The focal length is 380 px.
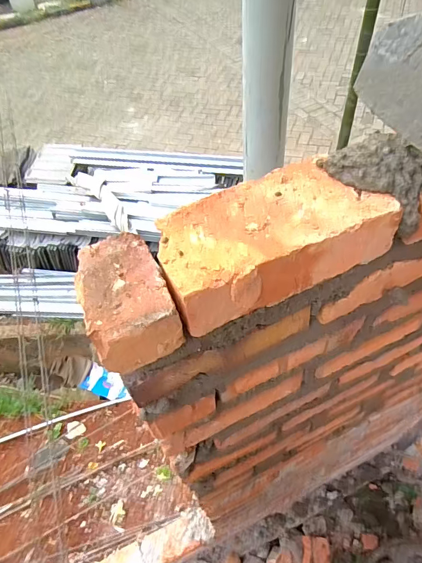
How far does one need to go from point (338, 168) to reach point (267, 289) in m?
0.10

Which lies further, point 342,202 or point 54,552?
point 54,552

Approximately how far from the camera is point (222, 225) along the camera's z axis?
252 millimetres

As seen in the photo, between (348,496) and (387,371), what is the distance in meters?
0.89

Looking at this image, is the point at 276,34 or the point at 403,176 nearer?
the point at 403,176

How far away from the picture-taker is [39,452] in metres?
1.87

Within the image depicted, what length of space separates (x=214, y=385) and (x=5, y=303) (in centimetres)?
247.2

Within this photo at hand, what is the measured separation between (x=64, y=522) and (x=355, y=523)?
3.969ft

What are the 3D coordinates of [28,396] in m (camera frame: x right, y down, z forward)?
(-1.034, 0.655, 2.134)

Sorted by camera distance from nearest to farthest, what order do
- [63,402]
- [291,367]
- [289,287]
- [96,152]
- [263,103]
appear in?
[289,287], [291,367], [263,103], [63,402], [96,152]

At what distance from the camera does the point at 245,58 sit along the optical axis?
1723 mm

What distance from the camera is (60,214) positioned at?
92.00 inches

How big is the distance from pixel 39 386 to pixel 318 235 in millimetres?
2371

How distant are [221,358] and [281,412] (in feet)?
0.66

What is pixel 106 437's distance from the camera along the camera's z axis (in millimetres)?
2001

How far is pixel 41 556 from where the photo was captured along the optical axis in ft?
4.88

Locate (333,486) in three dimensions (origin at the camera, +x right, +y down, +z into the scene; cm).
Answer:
(39.6, 66.0, 121.2)

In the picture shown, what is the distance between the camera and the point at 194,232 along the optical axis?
0.25 m

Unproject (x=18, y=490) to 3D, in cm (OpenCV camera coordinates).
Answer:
(-89.2, 97.0, 174.6)

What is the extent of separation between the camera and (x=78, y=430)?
79.56 inches

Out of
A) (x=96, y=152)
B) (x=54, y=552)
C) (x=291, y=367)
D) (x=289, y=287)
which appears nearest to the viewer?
(x=289, y=287)

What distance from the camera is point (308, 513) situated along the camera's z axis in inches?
46.13
